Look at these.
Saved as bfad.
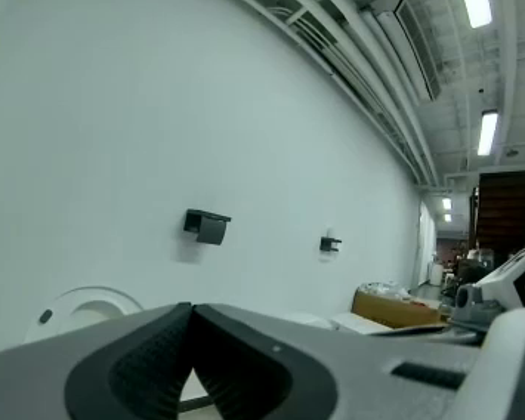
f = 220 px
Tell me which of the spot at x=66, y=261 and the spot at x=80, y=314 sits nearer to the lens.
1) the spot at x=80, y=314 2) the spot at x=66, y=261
1

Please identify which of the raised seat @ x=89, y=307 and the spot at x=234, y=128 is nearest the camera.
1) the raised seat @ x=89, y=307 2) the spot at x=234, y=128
1

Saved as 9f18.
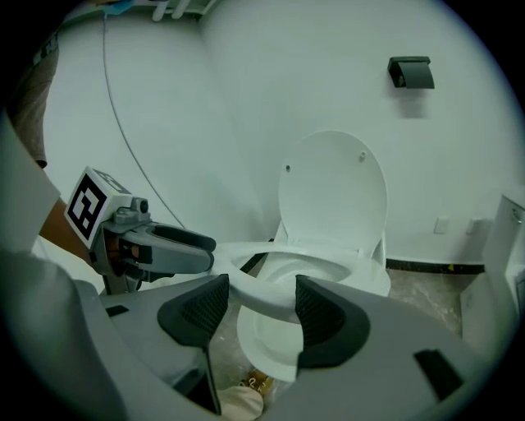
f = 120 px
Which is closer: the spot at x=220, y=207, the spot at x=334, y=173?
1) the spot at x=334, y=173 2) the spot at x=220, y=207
1

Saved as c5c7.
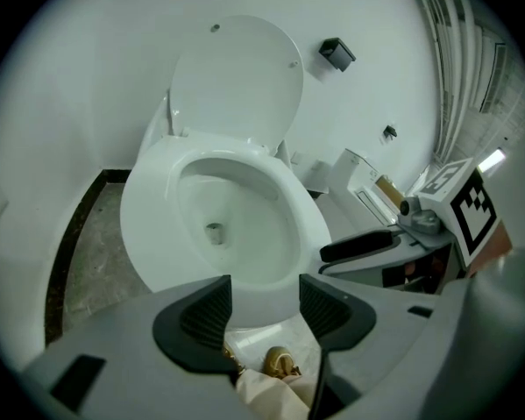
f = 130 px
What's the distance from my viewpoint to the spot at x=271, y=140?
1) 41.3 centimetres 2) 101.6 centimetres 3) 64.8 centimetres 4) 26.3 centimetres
1

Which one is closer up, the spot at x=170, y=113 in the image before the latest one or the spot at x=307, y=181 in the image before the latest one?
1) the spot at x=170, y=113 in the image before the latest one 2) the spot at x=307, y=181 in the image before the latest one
2

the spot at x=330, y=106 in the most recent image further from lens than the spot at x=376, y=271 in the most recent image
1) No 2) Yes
2

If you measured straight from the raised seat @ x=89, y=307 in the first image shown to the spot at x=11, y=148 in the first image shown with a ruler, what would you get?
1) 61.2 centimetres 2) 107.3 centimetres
1

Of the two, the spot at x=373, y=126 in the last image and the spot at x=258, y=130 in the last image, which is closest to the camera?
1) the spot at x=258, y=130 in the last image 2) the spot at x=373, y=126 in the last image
1

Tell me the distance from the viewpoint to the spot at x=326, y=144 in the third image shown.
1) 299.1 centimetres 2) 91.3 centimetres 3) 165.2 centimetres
2

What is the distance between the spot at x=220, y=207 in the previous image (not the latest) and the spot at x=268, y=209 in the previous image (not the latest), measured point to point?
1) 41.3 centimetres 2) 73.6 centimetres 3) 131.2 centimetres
1

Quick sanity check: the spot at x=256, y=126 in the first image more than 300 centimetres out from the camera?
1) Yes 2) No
2

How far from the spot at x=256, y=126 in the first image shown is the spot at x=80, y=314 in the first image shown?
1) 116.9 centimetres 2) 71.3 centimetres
1

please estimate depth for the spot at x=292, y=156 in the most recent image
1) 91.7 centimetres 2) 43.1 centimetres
1

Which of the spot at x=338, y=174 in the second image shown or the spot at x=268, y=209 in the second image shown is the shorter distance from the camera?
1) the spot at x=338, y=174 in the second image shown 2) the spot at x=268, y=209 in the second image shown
1

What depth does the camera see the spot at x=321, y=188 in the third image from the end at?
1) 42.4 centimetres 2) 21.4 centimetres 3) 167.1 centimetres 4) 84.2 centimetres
3

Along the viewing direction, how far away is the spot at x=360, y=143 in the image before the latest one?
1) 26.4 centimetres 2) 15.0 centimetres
1

